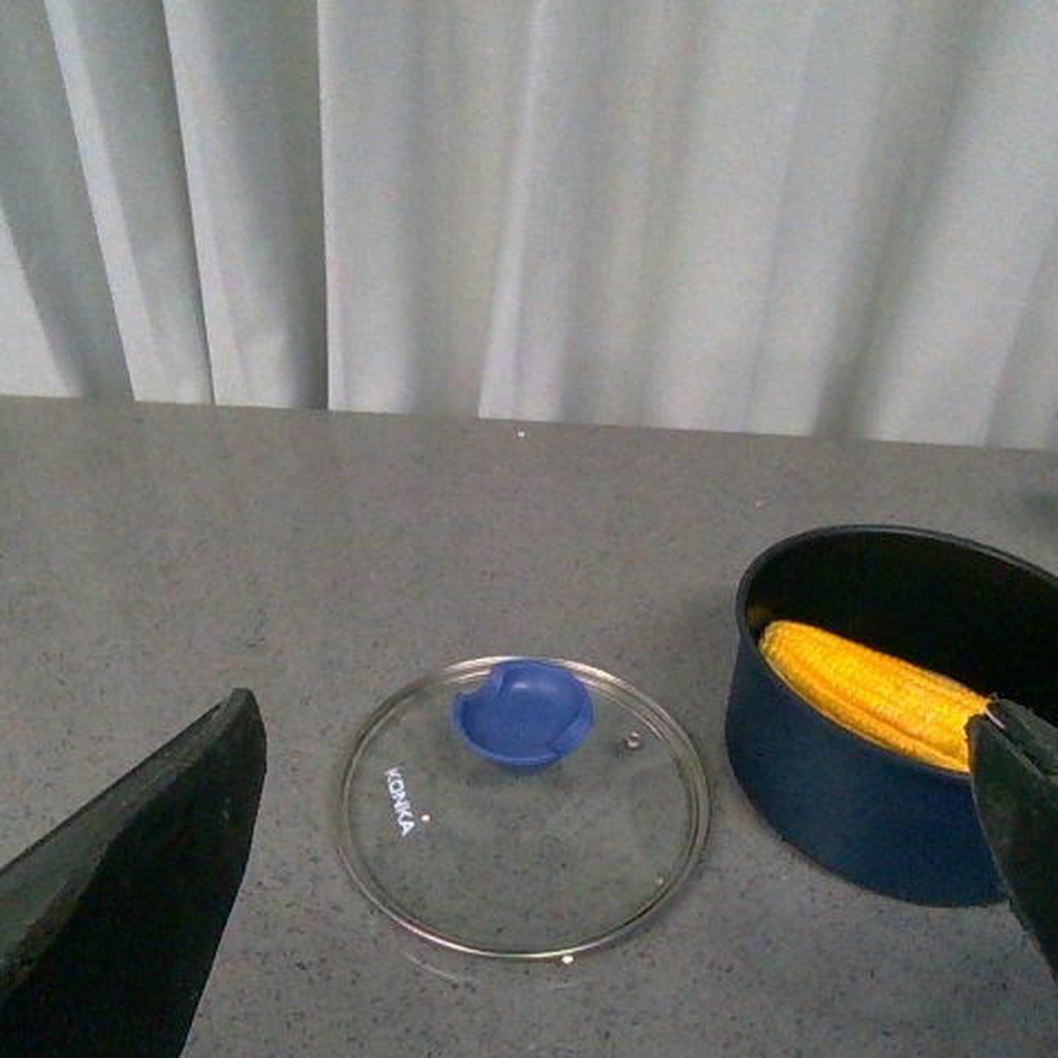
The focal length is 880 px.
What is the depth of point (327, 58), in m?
0.58
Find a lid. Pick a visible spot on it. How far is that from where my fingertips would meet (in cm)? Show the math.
Where the fingertips would meet: at (604, 727), depth: about 10.2 cm
Lid: at (508, 847), depth: about 37.6 cm
Ahead = object depth - fingertip depth = 37.6 - 10.2 = 27.4 cm
Right of the fingertips: about -1.7 cm
Down from the fingertips: about 10.9 cm
Total distance = sqrt(ahead^2 + right^2 + down^2) = sqrt(27.4^2 + (-1.7)^2 + 10.9^2) = 29.5 cm
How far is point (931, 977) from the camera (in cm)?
33.1
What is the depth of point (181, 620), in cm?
51.3
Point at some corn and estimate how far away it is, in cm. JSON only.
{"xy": [904, 706], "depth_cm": 35.2}
